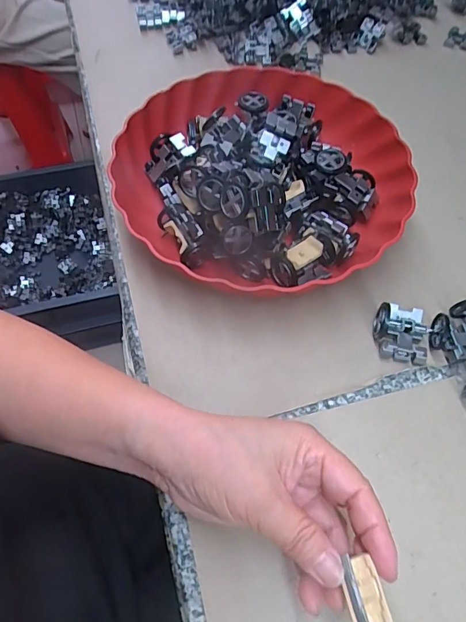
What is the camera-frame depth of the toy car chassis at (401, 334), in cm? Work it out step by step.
Opposite edges: (397, 304), (397, 362)
True size across the view ~ 4.4 cm
Apparent size = 362 - 304 = 58 px
Focal length ~ 440 px
Depth = focal length * true size / apparent size = 440 * 4.4 / 58 = 33.4 cm
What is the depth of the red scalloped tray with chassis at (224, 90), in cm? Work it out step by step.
Opposite edges: (109, 179), (417, 179)
True size across the view ~ 27.0 cm
Apparent size = 417 - 109 = 308 px
Depth = focal length * true size / apparent size = 440 * 27.0 / 308 = 38.6 cm
